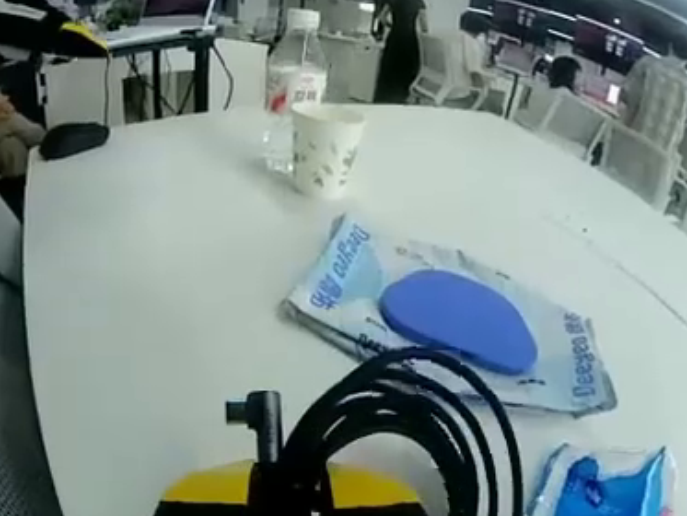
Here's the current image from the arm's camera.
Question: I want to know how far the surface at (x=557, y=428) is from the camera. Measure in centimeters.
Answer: About 19.5 cm

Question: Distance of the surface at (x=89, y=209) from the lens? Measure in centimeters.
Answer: About 29.8 cm

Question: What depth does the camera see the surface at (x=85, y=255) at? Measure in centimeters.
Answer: About 24.4 cm

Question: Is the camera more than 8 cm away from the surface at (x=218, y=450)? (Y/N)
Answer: Y

